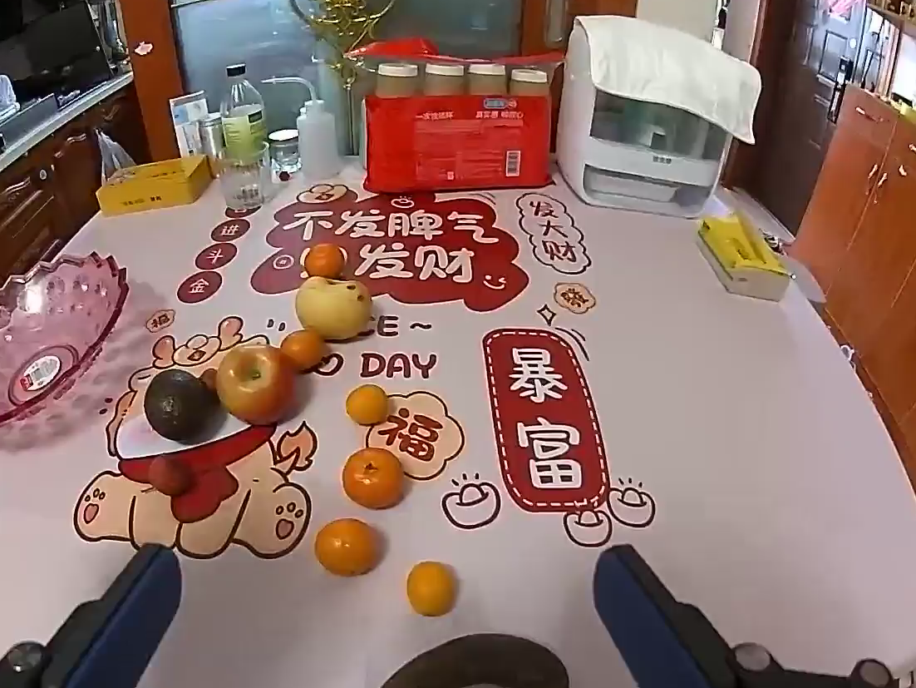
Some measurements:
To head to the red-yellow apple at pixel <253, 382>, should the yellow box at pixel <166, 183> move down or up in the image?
down
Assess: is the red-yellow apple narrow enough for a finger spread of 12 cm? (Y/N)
Y
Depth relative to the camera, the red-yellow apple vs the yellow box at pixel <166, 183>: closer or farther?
closer
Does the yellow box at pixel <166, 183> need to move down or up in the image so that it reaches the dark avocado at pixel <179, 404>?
down
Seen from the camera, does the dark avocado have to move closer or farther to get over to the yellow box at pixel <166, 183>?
farther
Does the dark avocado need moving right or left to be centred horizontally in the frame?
right
